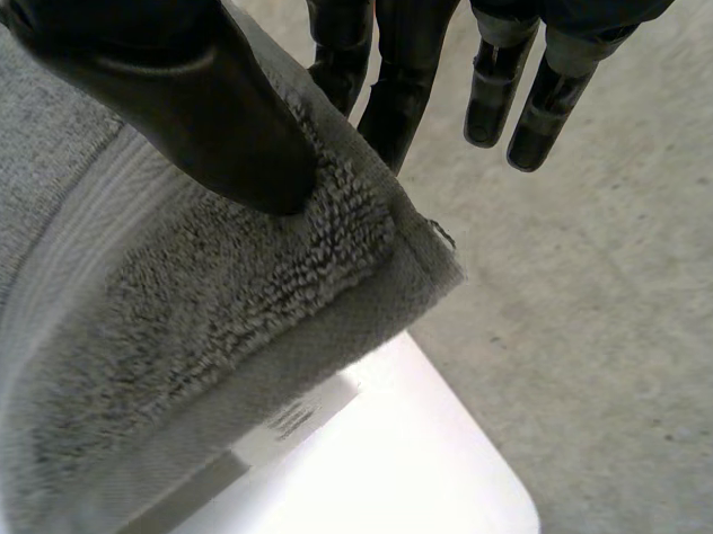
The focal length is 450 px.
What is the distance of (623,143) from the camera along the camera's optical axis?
1.945 feet

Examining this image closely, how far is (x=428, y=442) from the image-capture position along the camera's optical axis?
57.4 centimetres

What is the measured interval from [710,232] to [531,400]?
0.33 meters

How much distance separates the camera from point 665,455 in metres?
0.61

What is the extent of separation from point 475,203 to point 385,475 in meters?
0.41

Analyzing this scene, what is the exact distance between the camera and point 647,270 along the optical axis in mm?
595

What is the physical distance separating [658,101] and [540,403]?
1.465 ft

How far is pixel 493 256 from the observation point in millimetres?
678

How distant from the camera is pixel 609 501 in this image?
0.64 m

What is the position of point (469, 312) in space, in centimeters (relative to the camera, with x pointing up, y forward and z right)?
(-7.2, 70.1, 17.8)

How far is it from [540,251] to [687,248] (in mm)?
177

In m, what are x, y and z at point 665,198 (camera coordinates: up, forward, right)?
(0.090, 0.579, 0.405)

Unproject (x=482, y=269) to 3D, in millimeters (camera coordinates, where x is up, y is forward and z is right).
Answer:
(-4, 687, 194)

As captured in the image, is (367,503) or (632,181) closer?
(367,503)

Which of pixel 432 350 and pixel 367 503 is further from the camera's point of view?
pixel 432 350

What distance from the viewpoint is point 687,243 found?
57.4 cm

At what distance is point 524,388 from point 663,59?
48.6 cm

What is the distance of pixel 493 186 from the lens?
2.193 ft

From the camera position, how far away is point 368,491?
44.5cm

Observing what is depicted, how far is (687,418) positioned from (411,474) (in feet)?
1.28
